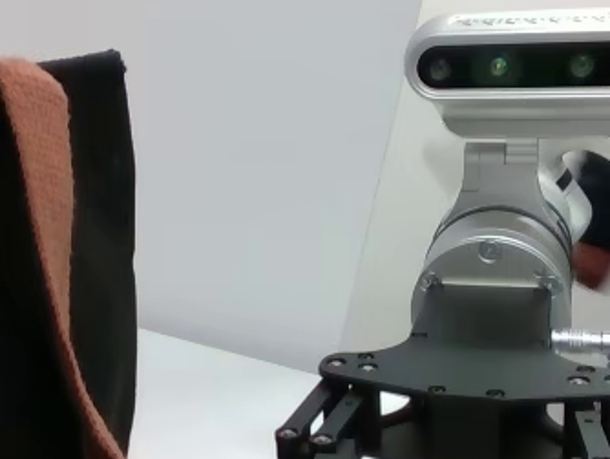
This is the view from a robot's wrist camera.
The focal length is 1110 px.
Question: Compute the depth of pixel column 95, row 15 in camera coordinates. [millimetres] Return JSON.
Answer: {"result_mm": 806}

Question: Along the viewing direction, how far away is pixel column 236, row 128? [millimetres] Return JSON.
Answer: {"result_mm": 825}

Question: Find the depth of pixel column 240, row 286. [millimetres] Return JSON.
Answer: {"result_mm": 852}

Question: how far is pixel column 267, row 322 from pixel column 236, row 128 in real life
[millimetres] Return JSON.
Answer: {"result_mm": 155}

